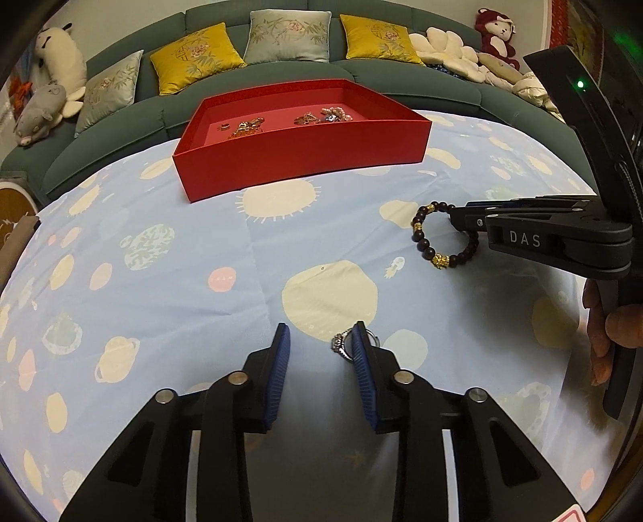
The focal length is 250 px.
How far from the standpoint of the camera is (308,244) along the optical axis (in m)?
0.163

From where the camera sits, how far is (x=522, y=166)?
26.7cm

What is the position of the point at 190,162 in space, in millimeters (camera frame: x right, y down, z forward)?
(-105, -86, 164)

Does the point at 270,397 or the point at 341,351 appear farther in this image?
the point at 341,351

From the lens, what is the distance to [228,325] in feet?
0.423

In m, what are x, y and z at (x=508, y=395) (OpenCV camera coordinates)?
(0.104, 0.071, 0.097)

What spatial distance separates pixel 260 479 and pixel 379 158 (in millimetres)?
259

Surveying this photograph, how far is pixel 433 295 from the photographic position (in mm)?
139

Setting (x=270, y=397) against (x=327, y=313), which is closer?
(x=270, y=397)

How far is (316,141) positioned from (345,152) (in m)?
0.030

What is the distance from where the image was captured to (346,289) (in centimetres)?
14.3

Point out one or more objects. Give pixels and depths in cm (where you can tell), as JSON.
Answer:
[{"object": "silver ring", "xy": [339, 345]}, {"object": "green sofa", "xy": [120, 132]}, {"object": "red tray", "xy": [301, 160], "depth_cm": 19.9}, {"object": "bracelet", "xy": [418, 229]}]

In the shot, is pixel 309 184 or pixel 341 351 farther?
pixel 309 184

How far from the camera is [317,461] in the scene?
87mm

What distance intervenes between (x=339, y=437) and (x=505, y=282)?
14.7 centimetres

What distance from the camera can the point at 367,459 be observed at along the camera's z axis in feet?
0.286

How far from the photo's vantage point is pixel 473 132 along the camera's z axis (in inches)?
12.73

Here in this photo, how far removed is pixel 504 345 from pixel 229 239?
0.196m
